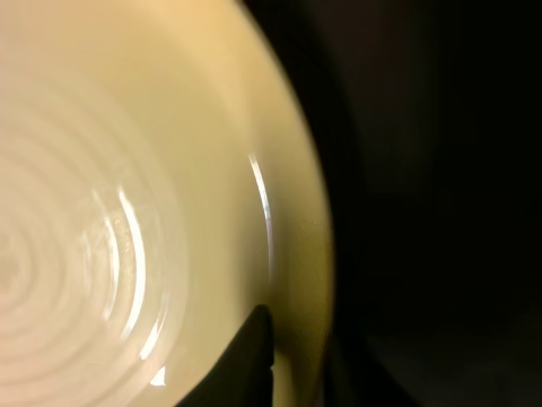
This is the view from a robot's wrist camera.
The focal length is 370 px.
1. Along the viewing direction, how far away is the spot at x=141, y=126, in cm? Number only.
9.7
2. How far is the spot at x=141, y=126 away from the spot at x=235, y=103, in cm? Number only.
2.5
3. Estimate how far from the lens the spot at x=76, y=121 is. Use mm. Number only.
98
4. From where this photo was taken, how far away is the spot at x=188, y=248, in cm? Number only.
10.0
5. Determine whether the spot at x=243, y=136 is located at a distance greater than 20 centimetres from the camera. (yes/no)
No
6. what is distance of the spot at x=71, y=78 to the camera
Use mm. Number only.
97
